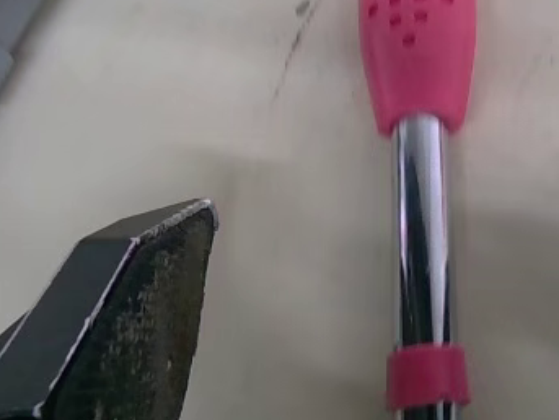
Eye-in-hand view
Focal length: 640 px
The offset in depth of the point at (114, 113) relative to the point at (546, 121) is one inch.
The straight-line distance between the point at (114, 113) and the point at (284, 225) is two inches.
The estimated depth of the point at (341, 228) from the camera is four inches.
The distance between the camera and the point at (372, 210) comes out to four inches.
